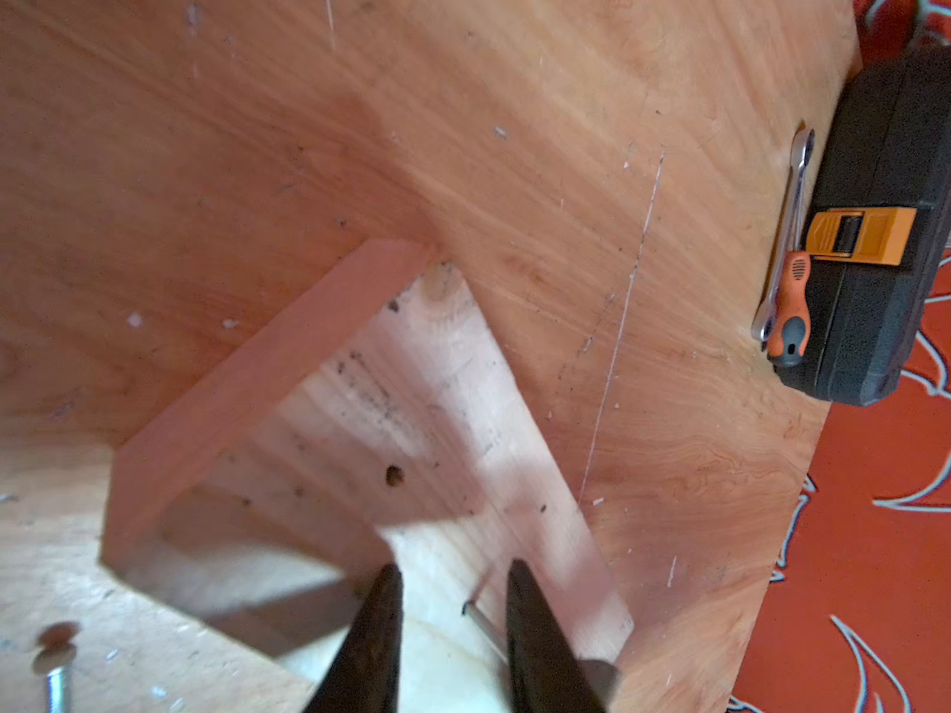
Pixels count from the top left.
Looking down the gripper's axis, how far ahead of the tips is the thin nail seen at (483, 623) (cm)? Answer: 1.2 centimeters.
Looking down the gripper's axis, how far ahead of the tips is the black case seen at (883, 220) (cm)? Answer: 24.2 centimeters.
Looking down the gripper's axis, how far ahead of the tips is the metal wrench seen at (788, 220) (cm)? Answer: 24.6 centimeters.
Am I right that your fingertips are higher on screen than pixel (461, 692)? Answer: Yes.
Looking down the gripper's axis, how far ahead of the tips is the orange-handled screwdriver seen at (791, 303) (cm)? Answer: 23.2 centimeters.
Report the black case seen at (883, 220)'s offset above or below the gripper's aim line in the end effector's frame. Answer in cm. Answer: Move the gripper 3.4 centimeters up.
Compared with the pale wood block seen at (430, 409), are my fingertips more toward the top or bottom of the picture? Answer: The fingertips are nearer the bottom of the picture than the pale wood block seen at (430, 409).
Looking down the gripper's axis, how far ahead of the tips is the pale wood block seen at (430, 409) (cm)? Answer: 1.5 centimeters.
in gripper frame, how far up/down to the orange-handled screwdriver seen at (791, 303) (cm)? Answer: You'd move 2.2 centimeters down.
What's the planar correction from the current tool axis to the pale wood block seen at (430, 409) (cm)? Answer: You'd move 0.5 centimeters left and 3.5 centimeters up.
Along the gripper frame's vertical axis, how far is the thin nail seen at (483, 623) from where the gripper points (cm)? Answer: Move 3.4 centimeters down.
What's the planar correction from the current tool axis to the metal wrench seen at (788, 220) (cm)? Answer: You'd move 24.8 centimeters right and 3.4 centimeters up.
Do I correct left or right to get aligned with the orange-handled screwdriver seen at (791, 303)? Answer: Hmm, right.
